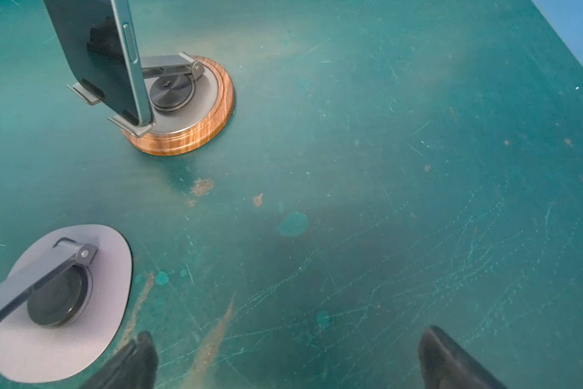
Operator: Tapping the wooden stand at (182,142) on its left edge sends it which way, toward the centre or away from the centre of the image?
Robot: Toward the centre
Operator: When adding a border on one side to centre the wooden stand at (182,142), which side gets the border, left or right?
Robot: Left
